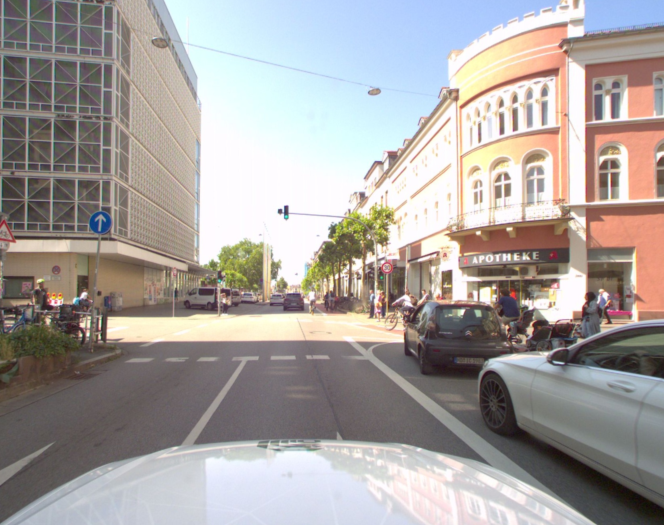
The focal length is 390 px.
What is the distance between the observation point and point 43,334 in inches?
255

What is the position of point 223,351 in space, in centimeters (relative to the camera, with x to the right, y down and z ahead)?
(-292, 233, 996)

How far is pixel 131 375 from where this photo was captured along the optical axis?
22.8 ft

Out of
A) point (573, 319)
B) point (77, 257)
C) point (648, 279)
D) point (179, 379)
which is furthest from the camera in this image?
point (77, 257)

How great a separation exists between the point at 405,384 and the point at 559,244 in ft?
58.7

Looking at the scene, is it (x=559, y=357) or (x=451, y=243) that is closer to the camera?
(x=559, y=357)

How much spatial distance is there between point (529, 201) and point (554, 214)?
55.6 inches

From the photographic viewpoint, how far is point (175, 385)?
6358mm

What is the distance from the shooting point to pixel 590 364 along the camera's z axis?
3486mm

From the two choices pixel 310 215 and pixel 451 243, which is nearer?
pixel 310 215

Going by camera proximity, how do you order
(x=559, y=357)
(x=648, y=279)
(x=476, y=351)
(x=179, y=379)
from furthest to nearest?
(x=648, y=279) > (x=476, y=351) > (x=179, y=379) > (x=559, y=357)

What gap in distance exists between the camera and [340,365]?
804 centimetres

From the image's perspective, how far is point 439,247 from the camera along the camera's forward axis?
28.4 metres

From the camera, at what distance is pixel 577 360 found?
362 cm

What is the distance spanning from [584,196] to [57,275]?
1172 inches

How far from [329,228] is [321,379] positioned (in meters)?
24.2

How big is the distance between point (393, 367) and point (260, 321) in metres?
12.8

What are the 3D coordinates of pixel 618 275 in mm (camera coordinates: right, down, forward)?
(16347, 865, 24863)

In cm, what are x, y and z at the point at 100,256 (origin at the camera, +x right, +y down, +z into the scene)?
(-1654, -45, 2602)

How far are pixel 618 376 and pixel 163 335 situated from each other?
13.4m

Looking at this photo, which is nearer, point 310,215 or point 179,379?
point 179,379

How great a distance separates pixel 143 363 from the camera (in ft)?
26.8

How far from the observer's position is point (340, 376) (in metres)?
7.09
